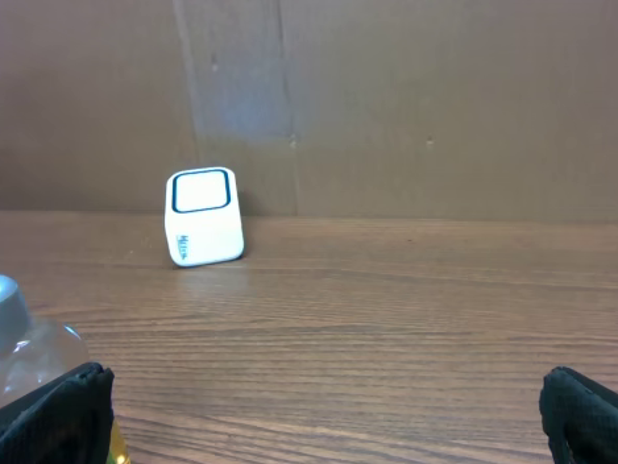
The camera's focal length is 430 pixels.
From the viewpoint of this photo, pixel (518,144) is 54.6 centimetres away.
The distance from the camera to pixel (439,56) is 52.6 centimetres.
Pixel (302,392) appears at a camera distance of 33.9 centimetres.
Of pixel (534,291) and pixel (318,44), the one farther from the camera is pixel (318,44).
